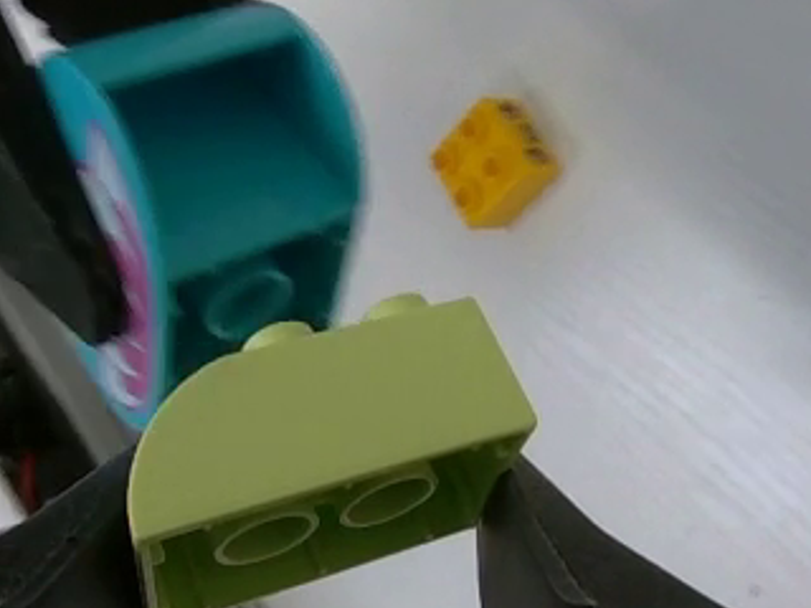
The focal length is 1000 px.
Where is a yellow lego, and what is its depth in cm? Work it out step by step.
Position in the image: (495, 163)
Edges: (464, 117), (522, 209)
Apparent size = sqrt((522 - 464)**2 + (209 - 117)**2) = 109 px
Actual size ~ 3.6 cm
Distance from the camera = focal length * actual size / apparent size = 1000 * 3.6 / 109 = 33.0 cm
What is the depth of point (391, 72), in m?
0.380
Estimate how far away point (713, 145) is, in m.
0.286
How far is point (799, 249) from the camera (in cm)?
27.0
